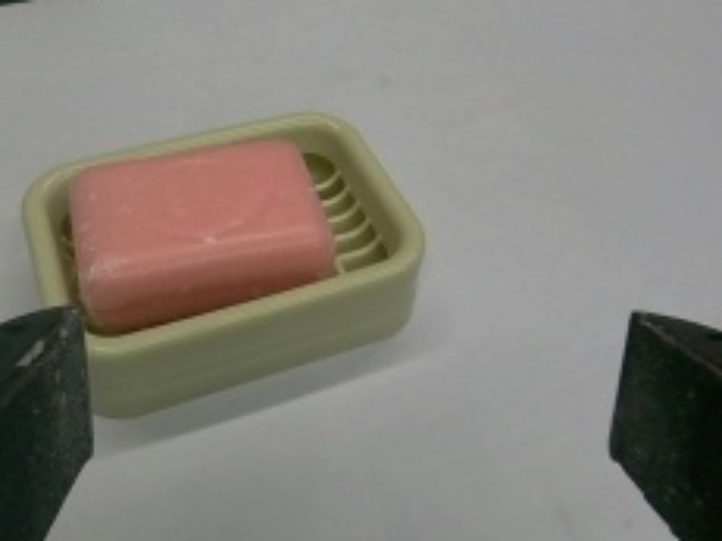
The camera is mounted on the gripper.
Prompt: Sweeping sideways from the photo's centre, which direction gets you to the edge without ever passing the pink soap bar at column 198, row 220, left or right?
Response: right

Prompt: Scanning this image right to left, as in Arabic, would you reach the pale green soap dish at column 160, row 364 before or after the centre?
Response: after

